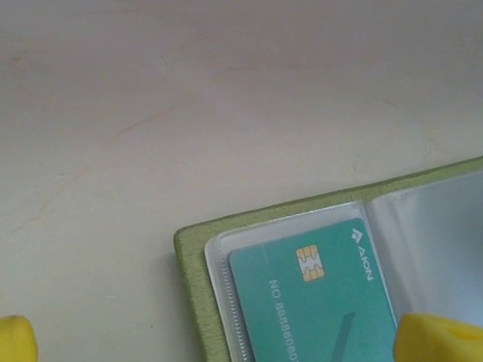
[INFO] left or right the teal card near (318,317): Right
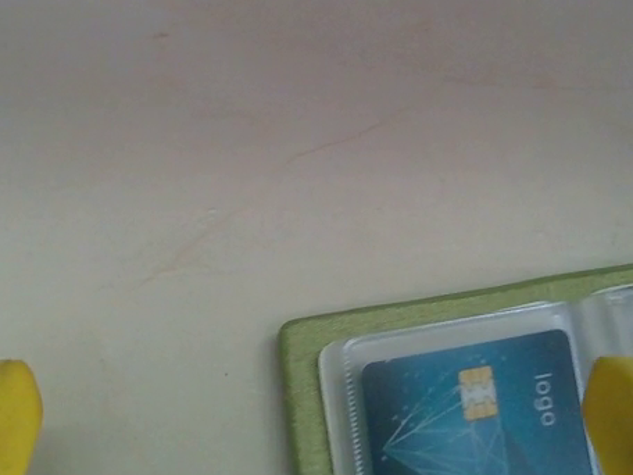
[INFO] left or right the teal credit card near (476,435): Right
